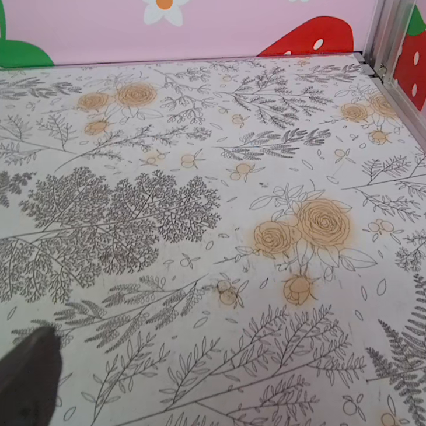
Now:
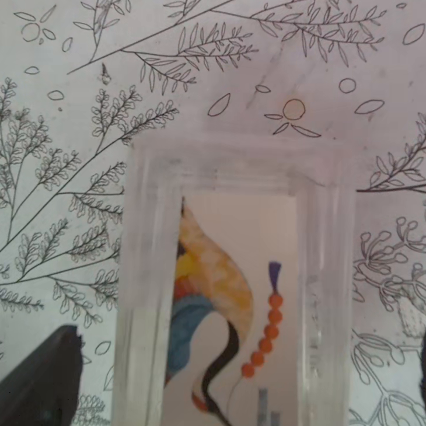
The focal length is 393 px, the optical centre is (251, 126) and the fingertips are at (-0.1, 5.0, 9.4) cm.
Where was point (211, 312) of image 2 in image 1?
out of view
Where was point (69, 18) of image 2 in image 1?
[78, 388]
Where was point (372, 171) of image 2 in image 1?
out of view
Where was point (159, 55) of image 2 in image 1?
out of view
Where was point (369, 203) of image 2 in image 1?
out of view
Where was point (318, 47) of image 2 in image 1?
out of view
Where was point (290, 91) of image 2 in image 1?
out of view
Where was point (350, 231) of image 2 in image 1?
out of view
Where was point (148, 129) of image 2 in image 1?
out of view
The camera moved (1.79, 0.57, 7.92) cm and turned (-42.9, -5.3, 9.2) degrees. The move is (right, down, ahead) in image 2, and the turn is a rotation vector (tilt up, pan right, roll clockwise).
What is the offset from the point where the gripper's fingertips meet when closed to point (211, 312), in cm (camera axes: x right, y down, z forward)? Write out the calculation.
In image 1: out of view, so can't triangulate
Estimated depth ≈ 8.5 cm
Right of the camera ≈ -0.9 cm
Down from the camera ≈ 3.8 cm
Offset = (right, down, depth) - fingertips = (-0.9, 3.8, 8.5) - (-0.1, 5.0, 9.4) = (-0.8, -1.2, -0.9) cm
Between the fingers? maybe
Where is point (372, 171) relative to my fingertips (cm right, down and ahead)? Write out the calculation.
In image 1: out of view, so can't triangulate
Estimated depth ≈ 14.7 cm
Right of the camera = (x - centre x) · depth / focal length = (372 - 251) · 14.7 / 393 = 4.5 cm
Down from the camera = (y - centre y) · depth / focal length = (171 - 126) · 14.7 / 393 = 1.7 cm
Offset = (right, down, depth) - fingertips = (4.5, 1.7, 14.7) - (-0.1, 5.0, 9.4) = (4.6, -3.3, 5.3) cm
Between the fingers? no
